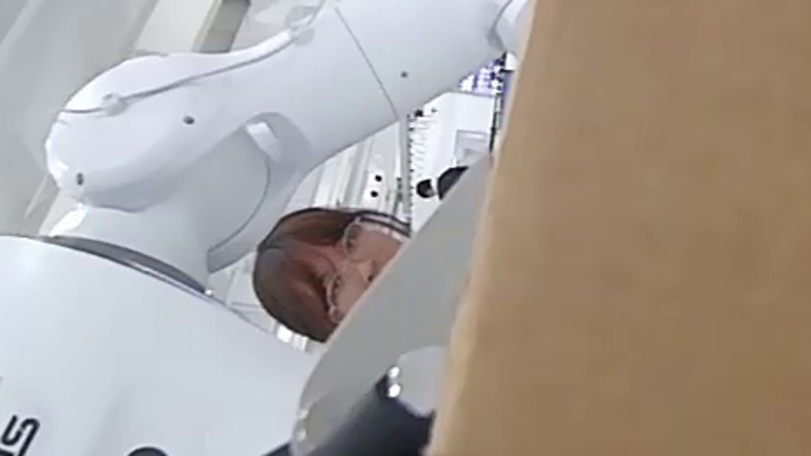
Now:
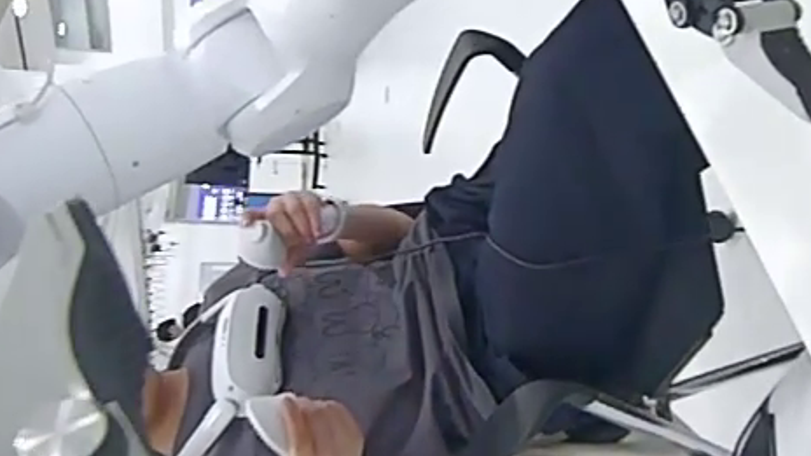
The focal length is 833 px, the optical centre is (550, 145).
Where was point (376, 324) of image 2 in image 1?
hidden
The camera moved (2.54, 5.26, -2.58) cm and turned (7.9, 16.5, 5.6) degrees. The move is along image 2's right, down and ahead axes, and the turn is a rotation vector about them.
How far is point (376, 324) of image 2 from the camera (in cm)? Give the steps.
Match in image 1: hidden, so can't triangulate
Depth by eye ≈ 102.3 cm
